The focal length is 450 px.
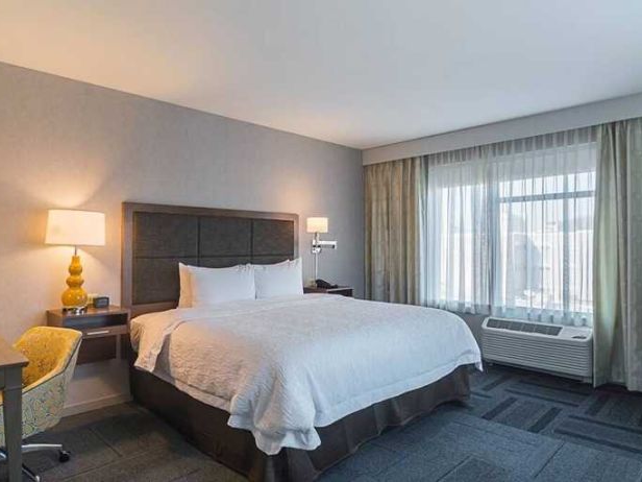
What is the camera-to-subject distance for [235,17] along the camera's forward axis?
266 cm

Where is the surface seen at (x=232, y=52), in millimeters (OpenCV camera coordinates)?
(-609, -1307, 3134)

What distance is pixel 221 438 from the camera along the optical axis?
274 cm

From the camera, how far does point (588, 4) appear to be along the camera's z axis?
2.45 meters

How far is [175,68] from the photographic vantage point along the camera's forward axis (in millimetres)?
3427

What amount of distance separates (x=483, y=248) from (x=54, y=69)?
4.39 metres

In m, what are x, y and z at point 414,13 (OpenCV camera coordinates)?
(0.54, -1.32, 2.57)

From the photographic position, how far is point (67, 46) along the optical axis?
3.07 m

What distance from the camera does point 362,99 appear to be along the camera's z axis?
4106mm

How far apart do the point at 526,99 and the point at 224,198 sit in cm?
307

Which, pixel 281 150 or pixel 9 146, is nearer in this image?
pixel 9 146

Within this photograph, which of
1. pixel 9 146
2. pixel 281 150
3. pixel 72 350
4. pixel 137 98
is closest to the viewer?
pixel 72 350

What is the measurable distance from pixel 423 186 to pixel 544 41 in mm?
2787

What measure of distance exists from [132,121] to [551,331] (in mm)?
4432

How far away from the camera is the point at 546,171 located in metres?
4.55

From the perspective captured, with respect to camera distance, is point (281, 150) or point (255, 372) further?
point (281, 150)

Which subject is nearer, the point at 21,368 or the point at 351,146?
the point at 21,368

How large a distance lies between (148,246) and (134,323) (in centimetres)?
74

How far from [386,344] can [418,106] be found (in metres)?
2.45

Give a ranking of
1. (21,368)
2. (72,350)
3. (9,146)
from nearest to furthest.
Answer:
(21,368) < (72,350) < (9,146)

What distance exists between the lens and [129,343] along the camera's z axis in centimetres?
389

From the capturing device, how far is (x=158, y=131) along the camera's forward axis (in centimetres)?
418

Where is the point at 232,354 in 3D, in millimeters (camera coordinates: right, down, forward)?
(-516, 664, 2652)
